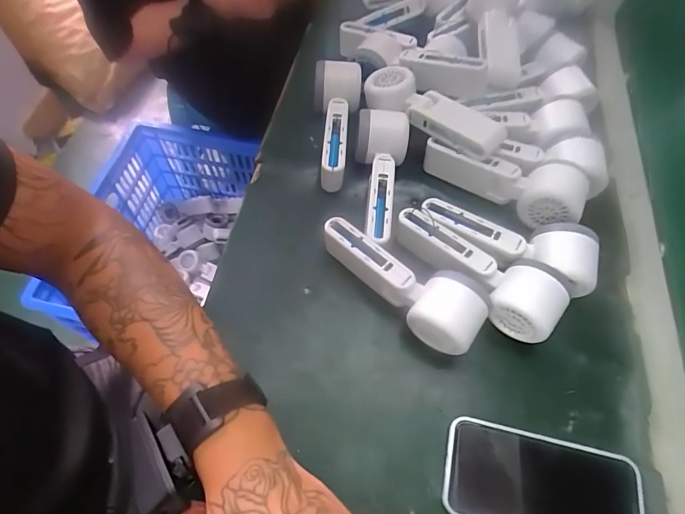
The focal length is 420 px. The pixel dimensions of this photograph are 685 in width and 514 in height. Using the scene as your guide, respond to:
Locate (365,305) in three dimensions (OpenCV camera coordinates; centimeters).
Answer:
(2.2, 4.6, 40.2)

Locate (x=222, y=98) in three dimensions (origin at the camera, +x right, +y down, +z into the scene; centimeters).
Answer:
(-34.5, -45.4, 119.4)

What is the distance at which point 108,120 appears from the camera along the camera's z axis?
1351mm

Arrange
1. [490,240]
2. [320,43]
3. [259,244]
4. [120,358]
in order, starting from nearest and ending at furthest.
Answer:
1. [120,358]
2. [490,240]
3. [259,244]
4. [320,43]

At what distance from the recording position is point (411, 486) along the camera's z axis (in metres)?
0.330

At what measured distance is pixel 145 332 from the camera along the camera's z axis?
0.997 ft

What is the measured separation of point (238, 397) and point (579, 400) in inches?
11.35

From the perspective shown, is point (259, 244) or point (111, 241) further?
point (259, 244)

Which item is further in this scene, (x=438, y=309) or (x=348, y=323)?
(x=348, y=323)

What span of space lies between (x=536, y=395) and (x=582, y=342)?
66 mm

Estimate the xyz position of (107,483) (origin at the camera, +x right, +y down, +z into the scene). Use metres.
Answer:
(-0.239, 0.230, 0.423)

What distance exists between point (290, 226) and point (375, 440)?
0.759 feet

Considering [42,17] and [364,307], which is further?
[42,17]

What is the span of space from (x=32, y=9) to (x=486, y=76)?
144.2 centimetres

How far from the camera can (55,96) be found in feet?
4.321

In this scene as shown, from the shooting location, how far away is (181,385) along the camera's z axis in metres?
0.286

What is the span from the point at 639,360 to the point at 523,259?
0.132 meters

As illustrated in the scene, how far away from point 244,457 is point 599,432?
0.945 feet

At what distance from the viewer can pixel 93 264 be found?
322 millimetres

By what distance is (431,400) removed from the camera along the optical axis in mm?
362

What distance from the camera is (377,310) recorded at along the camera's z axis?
39.9cm

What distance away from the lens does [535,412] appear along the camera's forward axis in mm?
365

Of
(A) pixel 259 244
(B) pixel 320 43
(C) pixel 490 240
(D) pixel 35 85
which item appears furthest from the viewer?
(D) pixel 35 85
